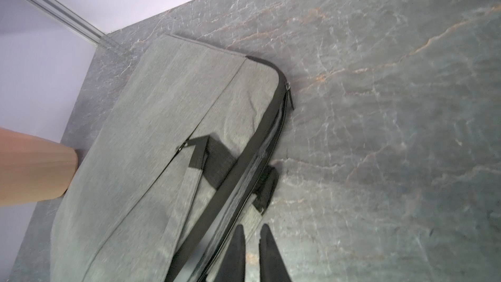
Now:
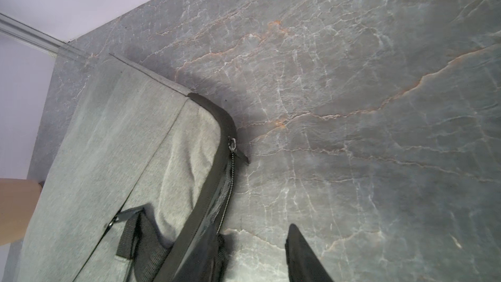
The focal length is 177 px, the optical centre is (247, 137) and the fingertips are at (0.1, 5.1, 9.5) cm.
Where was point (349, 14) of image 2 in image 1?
[373, 2]
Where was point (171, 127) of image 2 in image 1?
[232, 78]
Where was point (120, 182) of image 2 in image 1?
[188, 118]
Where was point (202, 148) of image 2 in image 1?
[263, 88]
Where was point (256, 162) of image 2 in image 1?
[300, 108]
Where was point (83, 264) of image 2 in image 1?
[157, 177]
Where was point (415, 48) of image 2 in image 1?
[423, 21]
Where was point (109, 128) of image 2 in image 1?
[170, 85]
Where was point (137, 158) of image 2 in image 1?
[203, 100]
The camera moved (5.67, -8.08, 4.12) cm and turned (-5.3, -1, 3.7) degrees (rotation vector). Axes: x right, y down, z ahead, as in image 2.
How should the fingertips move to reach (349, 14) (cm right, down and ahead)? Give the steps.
Same point in image 1: (373, 2)
Lens distortion: small, but non-square pixels can throw off triangulation
Depth by eye ≈ 15.5 cm
Right of the camera ≈ 8.9 cm
Down from the camera ≈ -10.0 cm
From the fingertips = (right, down, depth) - fingertips = (8.9, -10.0, 15.5) - (0.1, 5.1, 9.5) = (8.8, -15.1, 6.0) cm
If I closed now, would that point be between the fingertips? no
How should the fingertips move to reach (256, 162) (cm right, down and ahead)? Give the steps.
Same point in image 1: (300, 108)
Lens distortion: small
With the camera's turn undone = (300, 108) rotated by (5.3, 1, -3.7) degrees = (302, 87)
Shift in y = 87 - 162 = -75 px
Pixels from centre = 87 - 137 = -50 px
Depth = (focal length · move down - pixels from centre · move ahead) / shift = (177 · (-8.08) - (-50) · 4.12) / (-75) = (-1430.16 - (-206)) / (-75) = -1224.16 / (-75) = 16.3 cm
Right of the camera = (x - centre x) · depth / focal length = (256 - 247) · 16.3 / 177 = 0.8 cm
Down from the camera = (y - centre y) · depth / focal length = (162 - 137) · 16.3 / 177 = 2.3 cm
From the fingertips = (right, down, depth) - fingertips = (0.8, 2.3, 16.3) - (0.1, 5.1, 9.5) = (0.7, -2.8, 6.8) cm
If I closed now, would that point be between the fingertips? no
